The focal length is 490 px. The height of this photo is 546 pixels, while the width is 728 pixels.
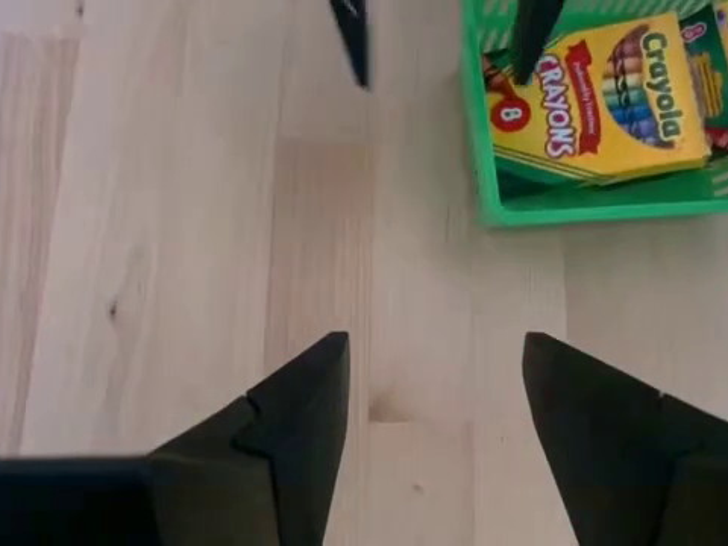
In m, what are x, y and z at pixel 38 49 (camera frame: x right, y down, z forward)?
(-0.151, -0.104, 0.238)

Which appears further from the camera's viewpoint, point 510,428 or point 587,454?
point 510,428

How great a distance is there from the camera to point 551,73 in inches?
8.69

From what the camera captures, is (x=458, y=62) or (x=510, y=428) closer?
(x=510, y=428)

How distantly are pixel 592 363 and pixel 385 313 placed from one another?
143 millimetres

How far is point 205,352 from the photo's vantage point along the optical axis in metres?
0.219

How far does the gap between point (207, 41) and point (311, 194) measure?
9.3cm

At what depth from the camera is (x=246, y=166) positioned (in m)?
0.234

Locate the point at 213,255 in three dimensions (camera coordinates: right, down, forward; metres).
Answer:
(-0.067, -0.008, 0.226)

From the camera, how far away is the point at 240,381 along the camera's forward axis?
0.218 m

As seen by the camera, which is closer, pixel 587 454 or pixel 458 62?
pixel 587 454

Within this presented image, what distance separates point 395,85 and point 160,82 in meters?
0.112

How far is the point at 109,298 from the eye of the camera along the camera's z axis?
0.221 meters

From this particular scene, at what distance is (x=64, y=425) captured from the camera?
0.211m

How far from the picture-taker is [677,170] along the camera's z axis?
21.0 cm

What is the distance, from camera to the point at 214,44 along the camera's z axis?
244 millimetres

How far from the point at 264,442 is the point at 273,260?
0.559 feet

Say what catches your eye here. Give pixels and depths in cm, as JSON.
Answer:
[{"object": "crayon box", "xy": [596, 94], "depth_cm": 21.4}]
